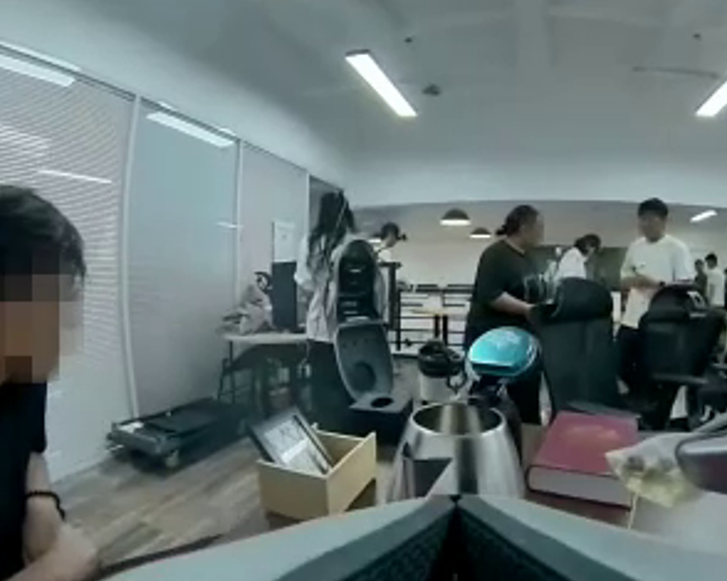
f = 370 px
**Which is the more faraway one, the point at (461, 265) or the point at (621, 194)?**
the point at (461, 265)

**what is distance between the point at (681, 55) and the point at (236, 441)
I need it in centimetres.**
~560 cm

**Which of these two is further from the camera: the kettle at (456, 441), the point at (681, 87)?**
the point at (681, 87)

